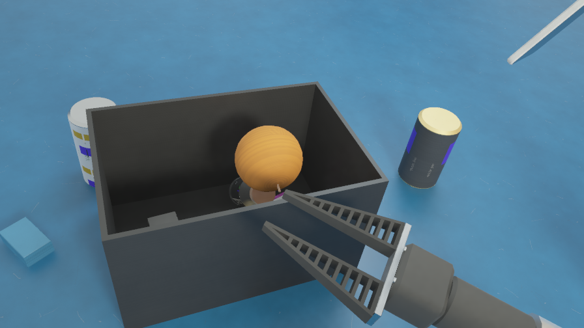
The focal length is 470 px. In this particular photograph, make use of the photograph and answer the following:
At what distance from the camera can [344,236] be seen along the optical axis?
0.566 m

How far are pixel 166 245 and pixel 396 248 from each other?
0.218 metres

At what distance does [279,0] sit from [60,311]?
0.938 m

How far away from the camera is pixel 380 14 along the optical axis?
48.47 inches

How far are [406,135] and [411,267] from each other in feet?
1.667

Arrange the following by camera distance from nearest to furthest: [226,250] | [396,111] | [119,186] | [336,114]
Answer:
[226,250] < [336,114] < [119,186] < [396,111]

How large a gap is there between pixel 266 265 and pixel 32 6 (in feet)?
2.905

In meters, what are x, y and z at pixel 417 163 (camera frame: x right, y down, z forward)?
(0.195, -0.002, 0.728)

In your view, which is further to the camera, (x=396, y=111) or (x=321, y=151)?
(x=396, y=111)

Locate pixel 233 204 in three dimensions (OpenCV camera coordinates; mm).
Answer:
(-87, 59, 688)

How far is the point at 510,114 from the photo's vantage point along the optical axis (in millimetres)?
956

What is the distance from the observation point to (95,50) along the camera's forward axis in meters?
0.949

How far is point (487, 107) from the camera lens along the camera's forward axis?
0.964 meters

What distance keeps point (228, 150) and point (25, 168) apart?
308 mm

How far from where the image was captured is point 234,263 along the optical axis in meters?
0.519

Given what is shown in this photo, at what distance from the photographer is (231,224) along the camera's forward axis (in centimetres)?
46.9

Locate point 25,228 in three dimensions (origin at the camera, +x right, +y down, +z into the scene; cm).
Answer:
(-33.8, 8.2, 59.3)

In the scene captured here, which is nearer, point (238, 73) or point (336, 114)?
point (336, 114)

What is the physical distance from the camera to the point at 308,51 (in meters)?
1.048

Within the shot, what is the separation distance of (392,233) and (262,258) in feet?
0.780

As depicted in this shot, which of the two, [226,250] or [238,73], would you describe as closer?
[226,250]

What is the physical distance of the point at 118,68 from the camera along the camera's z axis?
35.95 inches

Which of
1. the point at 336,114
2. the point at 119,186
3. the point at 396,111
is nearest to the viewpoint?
the point at 336,114
